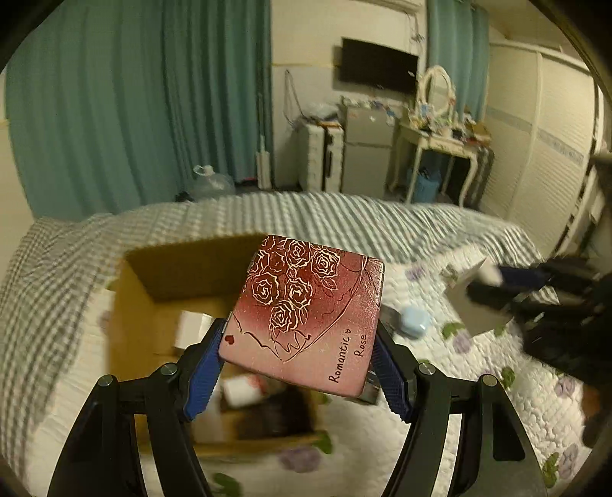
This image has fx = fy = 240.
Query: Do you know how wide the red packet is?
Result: It measures about 65 mm.
